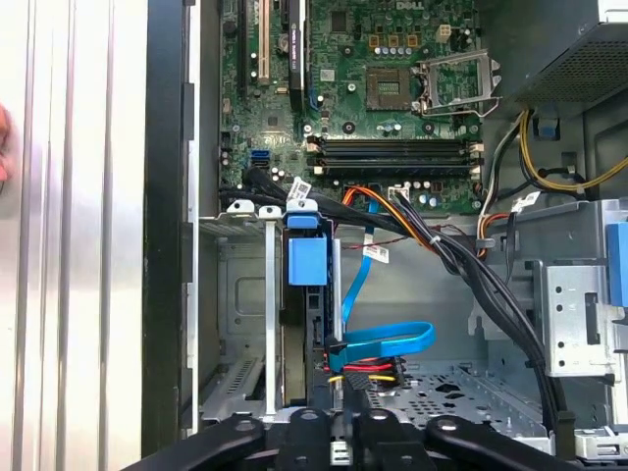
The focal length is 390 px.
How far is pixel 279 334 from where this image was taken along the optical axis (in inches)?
8.60

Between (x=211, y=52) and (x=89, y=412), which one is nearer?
(x=211, y=52)

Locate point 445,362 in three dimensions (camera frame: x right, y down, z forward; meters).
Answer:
(0.127, 0.115, 0.368)

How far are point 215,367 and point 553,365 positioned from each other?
0.824 ft

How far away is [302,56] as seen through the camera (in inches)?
11.67

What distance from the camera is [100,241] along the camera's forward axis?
37.2 centimetres

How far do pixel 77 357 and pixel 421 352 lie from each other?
32.7 cm

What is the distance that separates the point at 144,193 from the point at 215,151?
145 millimetres

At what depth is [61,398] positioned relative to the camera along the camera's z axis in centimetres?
36.2

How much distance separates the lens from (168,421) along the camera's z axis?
0.636 feet

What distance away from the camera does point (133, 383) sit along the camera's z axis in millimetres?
364

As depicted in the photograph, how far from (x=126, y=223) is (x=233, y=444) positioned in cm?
32.4

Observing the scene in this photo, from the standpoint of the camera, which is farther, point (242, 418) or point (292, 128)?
point (292, 128)

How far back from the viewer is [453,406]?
28.2 cm

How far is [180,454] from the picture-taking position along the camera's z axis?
0.095 meters

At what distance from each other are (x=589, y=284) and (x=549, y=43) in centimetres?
17.5

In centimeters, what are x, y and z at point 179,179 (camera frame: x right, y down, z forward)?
(-6.9, -3.2, 20.0)

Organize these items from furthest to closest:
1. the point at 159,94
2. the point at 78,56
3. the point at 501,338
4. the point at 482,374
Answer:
the point at 78,56 → the point at 482,374 → the point at 501,338 → the point at 159,94

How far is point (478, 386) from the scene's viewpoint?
30.7 cm

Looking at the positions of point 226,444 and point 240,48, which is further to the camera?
point 240,48

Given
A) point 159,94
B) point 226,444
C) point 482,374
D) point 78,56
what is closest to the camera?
point 226,444

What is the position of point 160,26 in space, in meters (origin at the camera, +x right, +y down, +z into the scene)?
(-0.081, -0.114, 0.205)

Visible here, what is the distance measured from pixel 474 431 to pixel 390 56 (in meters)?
0.347
